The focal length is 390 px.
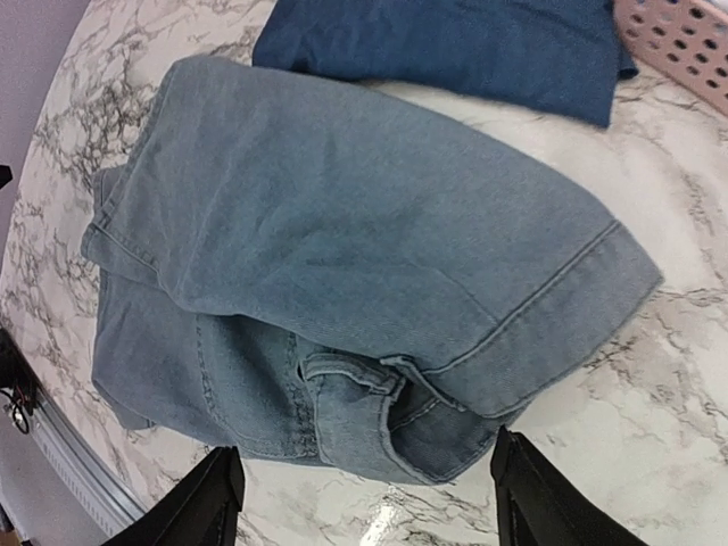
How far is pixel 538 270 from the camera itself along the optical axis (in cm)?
17.3

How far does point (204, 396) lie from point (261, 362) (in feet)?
0.210

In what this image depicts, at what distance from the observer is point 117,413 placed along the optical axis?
1.018ft

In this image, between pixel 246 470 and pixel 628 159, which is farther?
pixel 246 470

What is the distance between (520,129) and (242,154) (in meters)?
0.179

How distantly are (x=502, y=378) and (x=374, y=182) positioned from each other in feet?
0.396

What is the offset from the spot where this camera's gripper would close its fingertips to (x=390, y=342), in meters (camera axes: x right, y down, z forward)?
(0.015, -0.019, 0.083)

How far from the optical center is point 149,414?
282 mm

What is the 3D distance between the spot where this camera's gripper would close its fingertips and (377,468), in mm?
80

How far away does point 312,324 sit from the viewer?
0.620ft

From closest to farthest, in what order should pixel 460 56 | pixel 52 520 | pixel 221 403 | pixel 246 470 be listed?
1. pixel 460 56
2. pixel 221 403
3. pixel 246 470
4. pixel 52 520

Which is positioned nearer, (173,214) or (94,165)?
(173,214)

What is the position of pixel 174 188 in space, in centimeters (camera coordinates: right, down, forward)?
(-14.3, -6.5, 28.4)

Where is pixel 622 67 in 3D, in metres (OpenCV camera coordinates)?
(0.161, -0.122, 0.176)

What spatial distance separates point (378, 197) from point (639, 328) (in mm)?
170

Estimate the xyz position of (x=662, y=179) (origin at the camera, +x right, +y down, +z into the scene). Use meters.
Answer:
(0.185, -0.055, 0.181)

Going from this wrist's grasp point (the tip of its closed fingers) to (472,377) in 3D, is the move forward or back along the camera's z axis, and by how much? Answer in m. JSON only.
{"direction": "forward", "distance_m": 0.077}

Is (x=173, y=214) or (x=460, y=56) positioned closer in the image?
(x=460, y=56)

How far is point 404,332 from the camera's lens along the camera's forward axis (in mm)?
177

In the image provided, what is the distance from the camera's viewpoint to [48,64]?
20.11 inches

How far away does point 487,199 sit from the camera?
0.619 ft

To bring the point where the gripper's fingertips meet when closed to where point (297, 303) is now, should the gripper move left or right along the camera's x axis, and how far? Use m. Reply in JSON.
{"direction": "left", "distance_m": 0.030}

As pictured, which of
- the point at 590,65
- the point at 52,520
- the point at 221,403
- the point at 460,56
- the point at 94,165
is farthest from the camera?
the point at 52,520

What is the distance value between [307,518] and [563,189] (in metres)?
0.279

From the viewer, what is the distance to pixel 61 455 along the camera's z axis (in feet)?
1.344

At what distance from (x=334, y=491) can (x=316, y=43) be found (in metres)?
0.321

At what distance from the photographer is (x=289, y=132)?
0.235 meters
